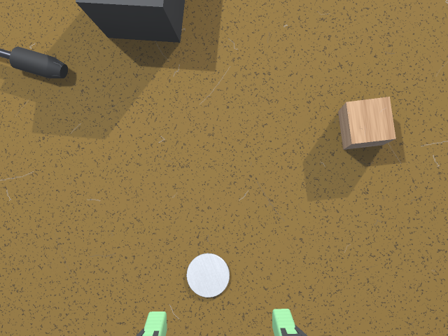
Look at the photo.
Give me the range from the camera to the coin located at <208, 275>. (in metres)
Approx. 0.194 metres

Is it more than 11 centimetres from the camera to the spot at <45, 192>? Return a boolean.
True

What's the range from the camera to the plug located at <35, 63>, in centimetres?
Approx. 20.2 centimetres

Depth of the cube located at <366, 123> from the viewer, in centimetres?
Approx. 17.8 centimetres

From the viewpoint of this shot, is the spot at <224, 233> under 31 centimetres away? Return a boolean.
True

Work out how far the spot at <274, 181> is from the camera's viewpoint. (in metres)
Approx. 0.198 metres

